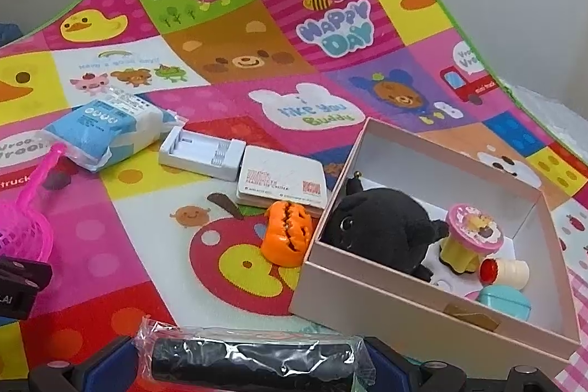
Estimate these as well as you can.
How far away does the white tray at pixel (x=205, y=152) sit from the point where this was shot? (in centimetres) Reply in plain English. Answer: The distance from the camera to the white tray at pixel (x=205, y=152) is 39.6 cm.
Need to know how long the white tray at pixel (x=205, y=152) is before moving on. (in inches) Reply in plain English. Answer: Based on the photo, the length of the white tray at pixel (x=205, y=152) is estimated at 3.0 in.
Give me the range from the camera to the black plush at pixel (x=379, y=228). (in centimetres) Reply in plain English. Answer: The camera sees the black plush at pixel (x=379, y=228) at a depth of 25.3 cm.
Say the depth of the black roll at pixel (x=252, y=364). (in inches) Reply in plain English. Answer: The black roll at pixel (x=252, y=364) appears at a camera distance of 4.8 in.
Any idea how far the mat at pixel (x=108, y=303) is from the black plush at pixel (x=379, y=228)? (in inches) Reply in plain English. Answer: The black plush at pixel (x=379, y=228) lies at a distance from the mat at pixel (x=108, y=303) of about 7.2 in.
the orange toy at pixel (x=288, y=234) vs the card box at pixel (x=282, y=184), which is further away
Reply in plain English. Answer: Of the orange toy at pixel (x=288, y=234) and the card box at pixel (x=282, y=184), the one farther from the camera is the card box.
